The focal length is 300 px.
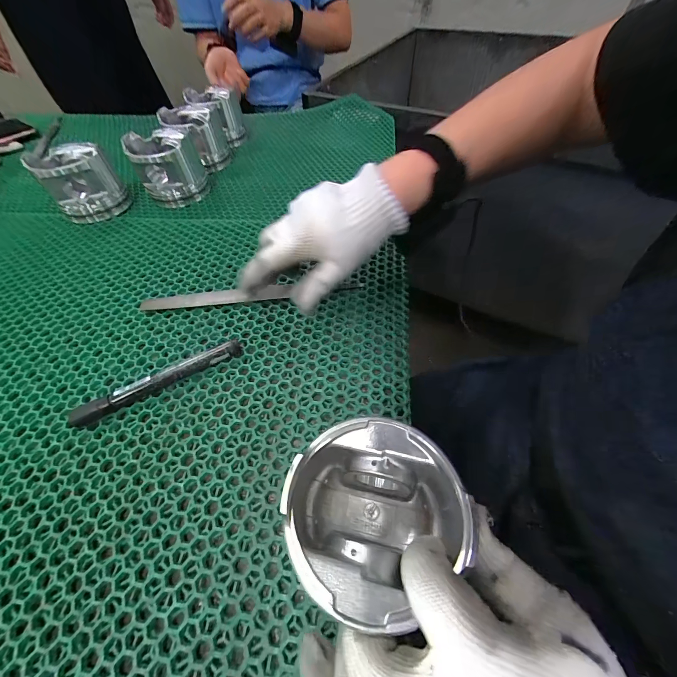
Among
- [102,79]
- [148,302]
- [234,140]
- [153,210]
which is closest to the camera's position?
[148,302]

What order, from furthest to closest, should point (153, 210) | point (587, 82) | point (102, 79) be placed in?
point (102, 79) → point (153, 210) → point (587, 82)

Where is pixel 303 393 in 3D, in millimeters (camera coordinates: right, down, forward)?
(-32, 49, 266)

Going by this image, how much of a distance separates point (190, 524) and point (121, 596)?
0.051 metres

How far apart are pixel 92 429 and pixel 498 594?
309 mm

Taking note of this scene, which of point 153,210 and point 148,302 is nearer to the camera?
point 148,302

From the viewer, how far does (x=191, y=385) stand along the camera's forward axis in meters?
0.273

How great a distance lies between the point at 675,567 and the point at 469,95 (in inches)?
50.87

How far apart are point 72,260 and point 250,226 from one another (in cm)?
23.0

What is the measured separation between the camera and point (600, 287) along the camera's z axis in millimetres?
698

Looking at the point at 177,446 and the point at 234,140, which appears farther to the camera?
the point at 234,140

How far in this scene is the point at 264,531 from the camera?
0.208 m

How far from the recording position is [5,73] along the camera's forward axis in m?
0.822

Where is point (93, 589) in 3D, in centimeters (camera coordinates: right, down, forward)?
(-15.8, 16.2, 19.1)

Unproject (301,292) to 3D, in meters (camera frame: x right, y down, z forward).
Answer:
(-0.032, -0.040, 0.256)

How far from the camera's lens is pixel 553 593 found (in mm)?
136

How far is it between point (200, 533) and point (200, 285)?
0.826ft

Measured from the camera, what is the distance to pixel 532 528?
0.789 feet

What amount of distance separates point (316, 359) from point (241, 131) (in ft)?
1.754

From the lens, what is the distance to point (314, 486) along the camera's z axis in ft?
0.634

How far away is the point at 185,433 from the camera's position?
24.8 centimetres

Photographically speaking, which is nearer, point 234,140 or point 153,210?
point 153,210

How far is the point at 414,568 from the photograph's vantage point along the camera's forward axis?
0.130m
